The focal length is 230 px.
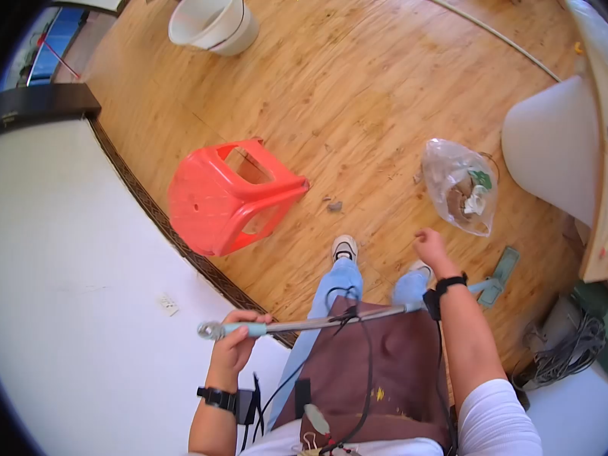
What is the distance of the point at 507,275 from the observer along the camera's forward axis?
74.5 centimetres

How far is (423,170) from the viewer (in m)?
0.78

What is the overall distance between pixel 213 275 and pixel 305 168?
70.3cm

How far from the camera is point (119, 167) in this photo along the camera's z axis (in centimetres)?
110.0

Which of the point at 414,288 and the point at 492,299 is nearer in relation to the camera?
the point at 414,288

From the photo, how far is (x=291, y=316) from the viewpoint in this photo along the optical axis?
1.15 metres

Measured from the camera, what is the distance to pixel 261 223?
1073mm

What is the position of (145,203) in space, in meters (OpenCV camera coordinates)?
(-0.941, -0.144, 1.141)

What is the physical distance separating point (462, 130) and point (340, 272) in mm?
741

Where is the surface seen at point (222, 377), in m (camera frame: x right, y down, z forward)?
(-0.143, 0.249, 0.319)

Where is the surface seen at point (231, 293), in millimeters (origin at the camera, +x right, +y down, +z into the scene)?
(-376, 333, 1131)

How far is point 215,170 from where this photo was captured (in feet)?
1.90

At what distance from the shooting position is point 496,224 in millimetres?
742

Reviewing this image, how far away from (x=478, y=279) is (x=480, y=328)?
772 millimetres

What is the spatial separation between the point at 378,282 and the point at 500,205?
64.7 centimetres

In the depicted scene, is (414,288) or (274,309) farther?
(274,309)

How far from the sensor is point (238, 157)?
969mm

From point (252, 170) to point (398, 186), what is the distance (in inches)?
23.95

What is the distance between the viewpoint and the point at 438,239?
453mm

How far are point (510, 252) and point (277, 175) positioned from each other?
101.9 cm
